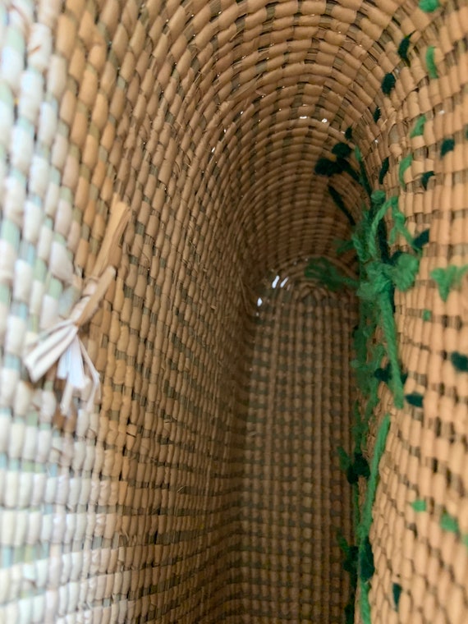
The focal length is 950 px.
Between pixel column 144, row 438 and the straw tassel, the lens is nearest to the straw tassel.
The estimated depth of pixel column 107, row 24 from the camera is 24.7 centimeters.
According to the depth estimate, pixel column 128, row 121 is 25.9 centimeters from the camera.
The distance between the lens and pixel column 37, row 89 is 23.0 centimeters.
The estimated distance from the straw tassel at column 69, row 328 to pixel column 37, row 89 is 5.9 centimeters.
